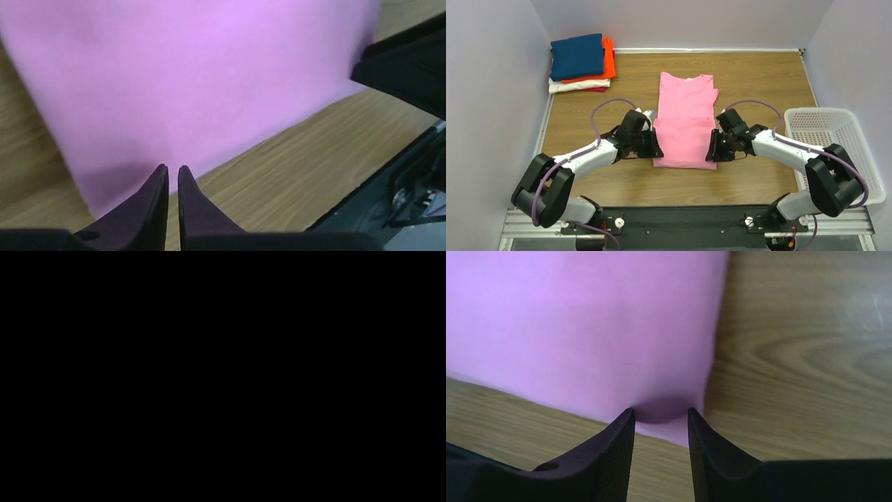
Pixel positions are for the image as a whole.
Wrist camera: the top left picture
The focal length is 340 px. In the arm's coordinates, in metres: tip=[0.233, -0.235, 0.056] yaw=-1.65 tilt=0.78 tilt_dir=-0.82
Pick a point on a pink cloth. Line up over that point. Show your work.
Pink cloth: at (183, 48)
Going straight down, the gripper lands at: (142, 152)
Offset right in the picture ~ 0.024 m
Offset up in the picture ~ 0.050 m
Picture right, in the arm's axes = (cos(yaw), sin(yaw)) = (cos(-1.65), sin(-1.65)) = (-0.079, -0.997)
Picture up, in the arm's axes = (-sin(yaw), cos(yaw)) = (0.997, -0.079)
Move = offset right * picture right + offset up * picture up = 0.024 * (-0.079, -0.997) + 0.050 * (0.997, -0.079) = (0.048, -0.028) m
Goal = tip + move = (0.233, -0.235) + (0.048, -0.028) = (0.281, -0.263) m
Length of the move = sqrt(0.048**2 + (-0.028)**2) = 0.056 m
Lined up before moving (within 0.02 m)? 0.056 >= 0.02, so no
